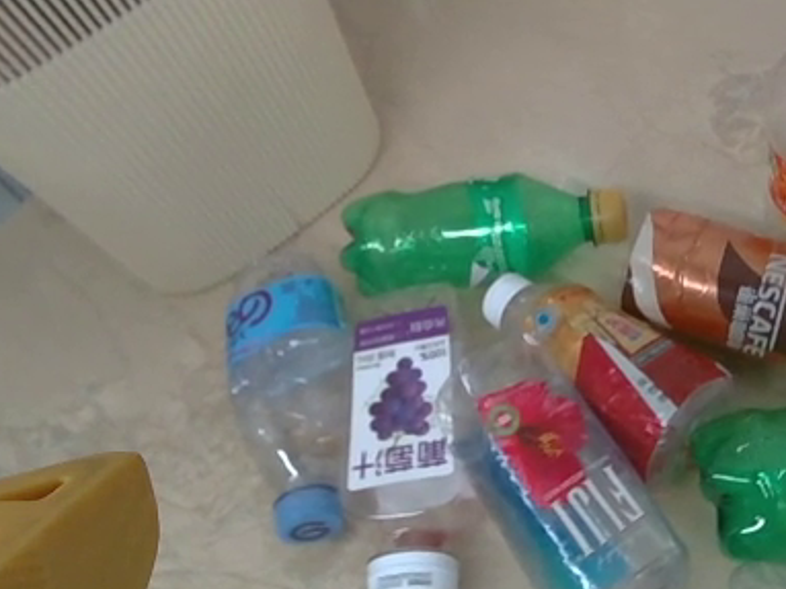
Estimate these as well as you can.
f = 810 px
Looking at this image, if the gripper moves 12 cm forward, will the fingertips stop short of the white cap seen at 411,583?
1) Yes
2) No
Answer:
1
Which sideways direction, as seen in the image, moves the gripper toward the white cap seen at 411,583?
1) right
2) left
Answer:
2
